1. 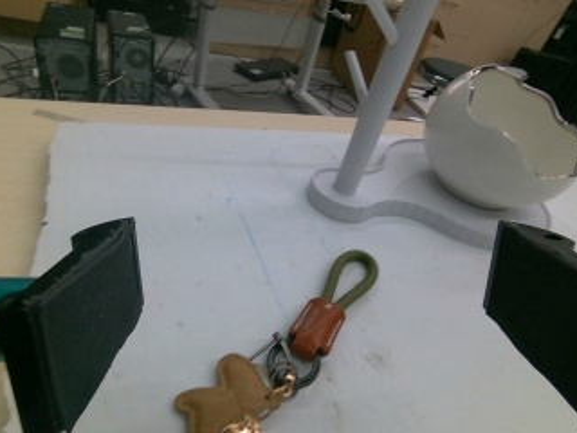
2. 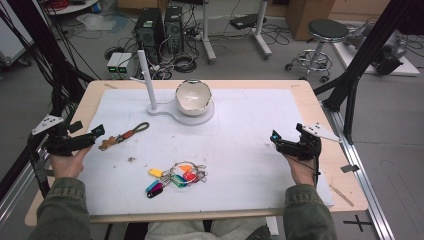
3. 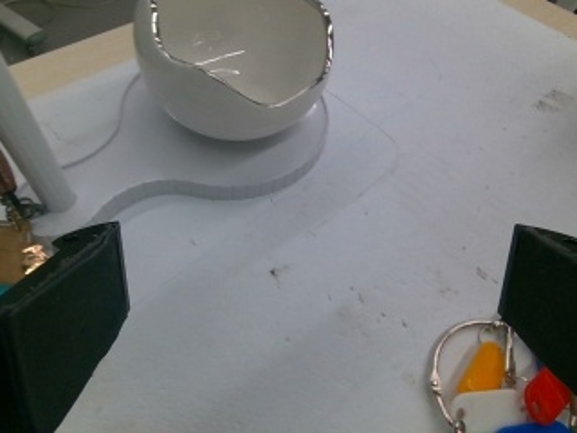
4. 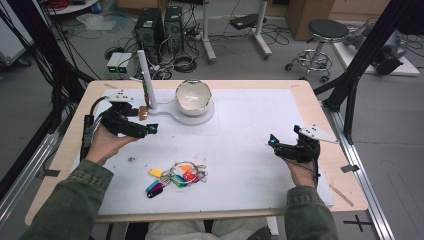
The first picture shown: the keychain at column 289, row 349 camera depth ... 0.209 m
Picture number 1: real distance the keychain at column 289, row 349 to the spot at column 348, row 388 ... 0.037 m
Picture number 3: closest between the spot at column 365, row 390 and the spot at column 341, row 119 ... the spot at column 365, row 390
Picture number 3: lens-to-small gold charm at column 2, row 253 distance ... 0.221 m
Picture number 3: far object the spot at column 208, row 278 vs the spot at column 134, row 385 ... the spot at column 208, row 278
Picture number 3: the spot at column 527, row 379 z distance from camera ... 0.236 m
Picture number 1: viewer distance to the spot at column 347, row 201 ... 0.317 m
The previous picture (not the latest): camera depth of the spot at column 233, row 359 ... 0.222 m
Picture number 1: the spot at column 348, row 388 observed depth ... 0.206 m
